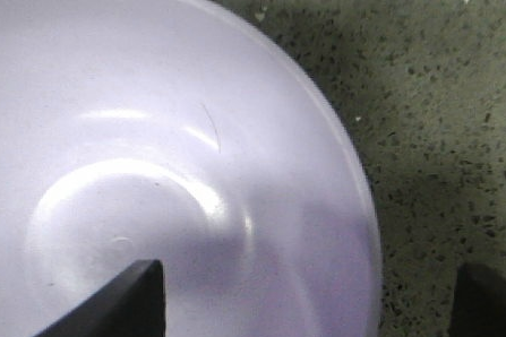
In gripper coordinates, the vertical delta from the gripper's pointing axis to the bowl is 23 millimeters up.
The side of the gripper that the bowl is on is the left.
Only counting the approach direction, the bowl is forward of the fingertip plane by 57 millimeters.
